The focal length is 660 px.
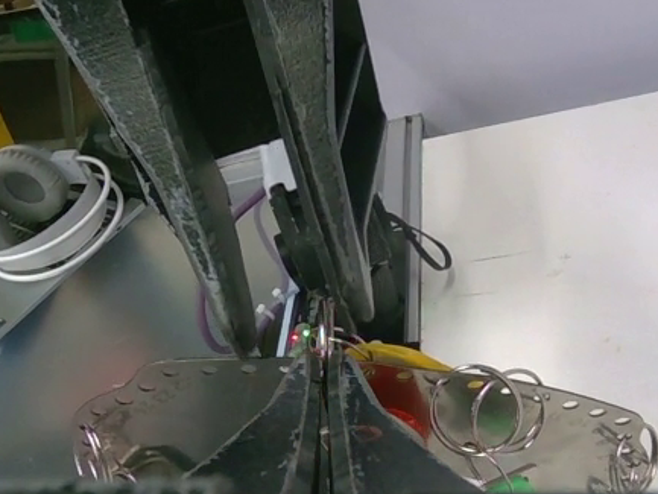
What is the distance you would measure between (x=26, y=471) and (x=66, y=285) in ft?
0.834

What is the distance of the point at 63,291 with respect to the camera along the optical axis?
0.752 m

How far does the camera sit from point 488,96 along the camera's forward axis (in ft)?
2.531

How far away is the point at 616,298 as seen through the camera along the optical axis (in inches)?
19.59

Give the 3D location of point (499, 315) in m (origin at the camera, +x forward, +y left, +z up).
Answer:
(0.523, -0.136, -0.055)

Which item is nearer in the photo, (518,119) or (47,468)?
(47,468)

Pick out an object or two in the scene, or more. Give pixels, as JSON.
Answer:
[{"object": "keyring", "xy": [648, 461]}, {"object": "keys", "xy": [325, 332]}]

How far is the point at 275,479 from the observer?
77mm

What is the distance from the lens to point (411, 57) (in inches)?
29.62

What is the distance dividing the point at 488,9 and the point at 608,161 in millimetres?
213

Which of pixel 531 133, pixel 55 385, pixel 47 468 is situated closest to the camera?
pixel 47 468

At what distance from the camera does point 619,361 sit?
45.6cm

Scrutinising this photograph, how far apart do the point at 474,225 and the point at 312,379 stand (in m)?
0.511

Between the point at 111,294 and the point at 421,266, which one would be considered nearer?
the point at 421,266

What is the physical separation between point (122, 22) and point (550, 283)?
45.4 centimetres

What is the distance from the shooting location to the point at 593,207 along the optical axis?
0.578m

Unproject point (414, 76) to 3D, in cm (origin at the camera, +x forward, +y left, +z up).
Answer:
(76.6, -9.8, 19.4)

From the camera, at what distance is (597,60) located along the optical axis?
72.5 cm
